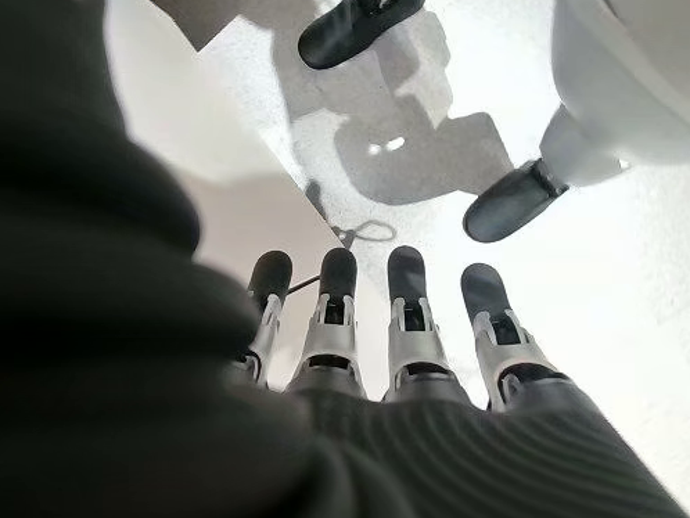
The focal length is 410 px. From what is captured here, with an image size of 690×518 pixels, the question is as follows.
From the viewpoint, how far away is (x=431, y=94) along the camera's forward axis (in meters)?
0.551

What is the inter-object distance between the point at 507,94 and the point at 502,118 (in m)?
0.030

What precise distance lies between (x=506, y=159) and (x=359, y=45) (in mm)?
245

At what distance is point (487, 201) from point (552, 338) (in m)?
0.205

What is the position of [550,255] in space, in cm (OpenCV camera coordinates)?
(26.9, -0.4, 54.6)

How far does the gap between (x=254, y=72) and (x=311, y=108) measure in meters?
0.099

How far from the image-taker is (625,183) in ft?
1.739

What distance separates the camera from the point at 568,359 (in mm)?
550

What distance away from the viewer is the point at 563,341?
55.0cm

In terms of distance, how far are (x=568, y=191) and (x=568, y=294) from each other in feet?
0.437

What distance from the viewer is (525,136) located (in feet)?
1.765

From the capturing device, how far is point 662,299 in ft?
1.747

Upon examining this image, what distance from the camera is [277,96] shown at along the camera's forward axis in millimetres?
583

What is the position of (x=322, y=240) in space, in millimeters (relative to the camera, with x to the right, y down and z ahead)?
(-26, -21, 456)

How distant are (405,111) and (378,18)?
11.7 cm

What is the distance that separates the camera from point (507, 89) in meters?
0.538

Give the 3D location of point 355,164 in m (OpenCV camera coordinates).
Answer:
(0.014, -0.132, 0.573)

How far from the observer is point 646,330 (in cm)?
53.7
